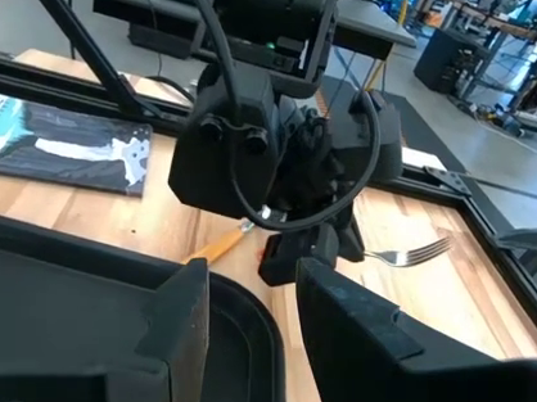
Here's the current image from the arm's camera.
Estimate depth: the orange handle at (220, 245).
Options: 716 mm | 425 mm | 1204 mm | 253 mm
425 mm
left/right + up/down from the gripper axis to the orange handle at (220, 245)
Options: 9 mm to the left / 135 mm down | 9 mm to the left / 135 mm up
9 mm to the left / 135 mm down
